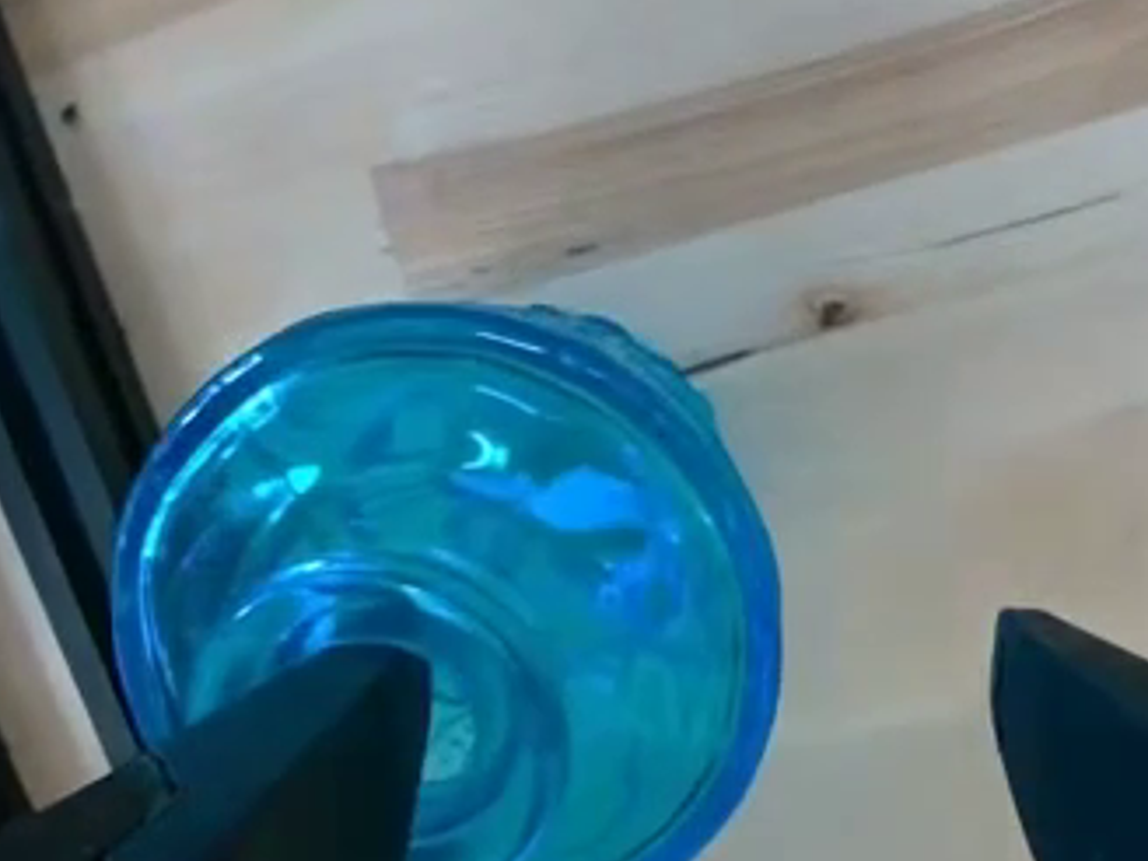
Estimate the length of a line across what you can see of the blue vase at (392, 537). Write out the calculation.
Real size ≈ 7.4 cm
Opposite edges: (201, 388), (736, 806)
Size in pixels = √((736 − 201)² + (806 − 388)²) = 679 px
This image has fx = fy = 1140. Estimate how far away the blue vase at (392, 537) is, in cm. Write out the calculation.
Depth = focal length × real size / size in pixels = 1140 × 7.4 / 679 = 12.4 cm
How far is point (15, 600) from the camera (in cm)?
20.5
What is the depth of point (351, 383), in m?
0.120
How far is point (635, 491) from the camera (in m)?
0.121
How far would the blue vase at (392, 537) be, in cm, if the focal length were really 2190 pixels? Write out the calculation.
Depth = focal length × real size / size in pixels = 2190 × 7.4 / 679 = 23.9 cm
